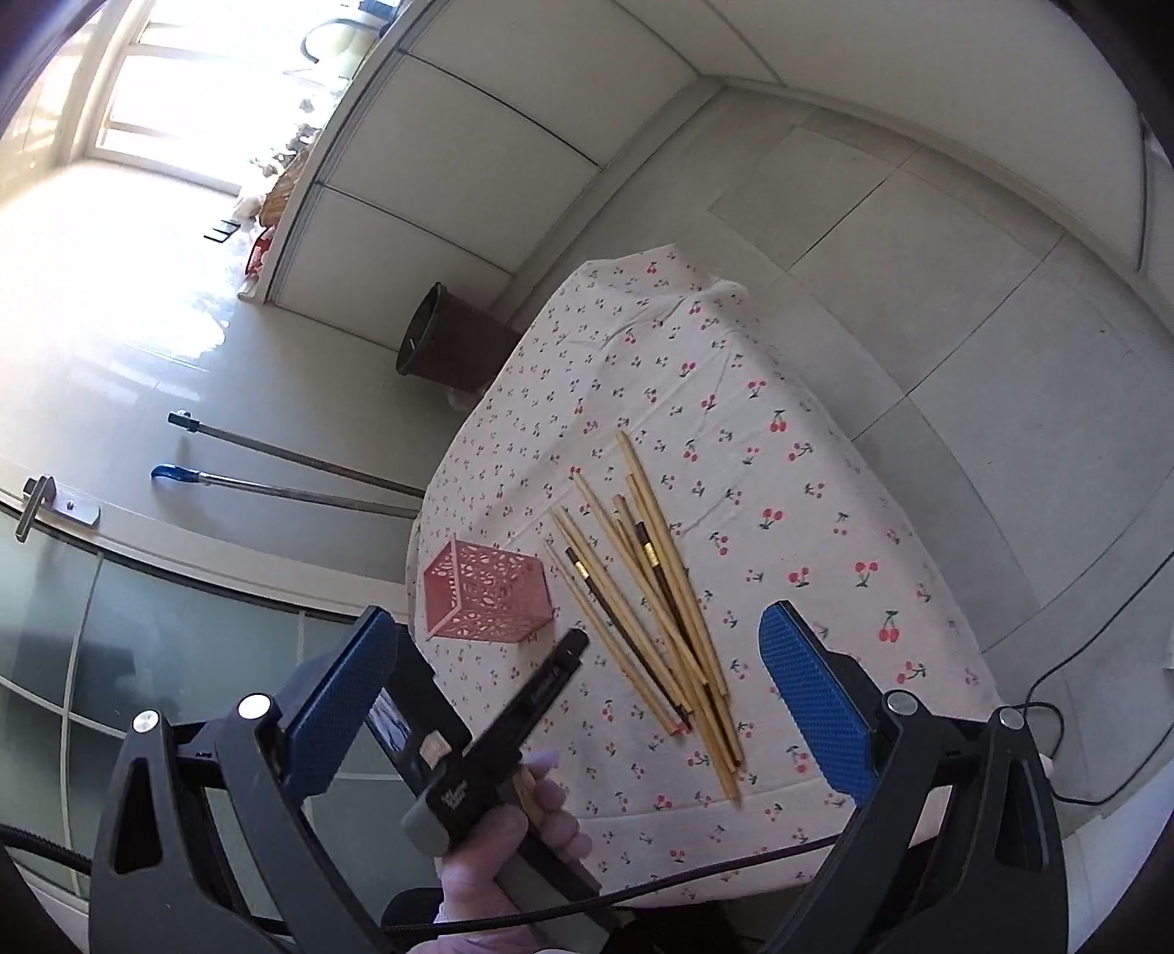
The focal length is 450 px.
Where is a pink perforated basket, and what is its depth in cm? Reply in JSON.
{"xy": [486, 594], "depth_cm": 38.3}
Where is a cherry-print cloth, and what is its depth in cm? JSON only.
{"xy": [646, 346], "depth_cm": 41.8}
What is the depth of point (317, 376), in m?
1.038
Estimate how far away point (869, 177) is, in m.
0.498
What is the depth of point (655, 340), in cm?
41.1
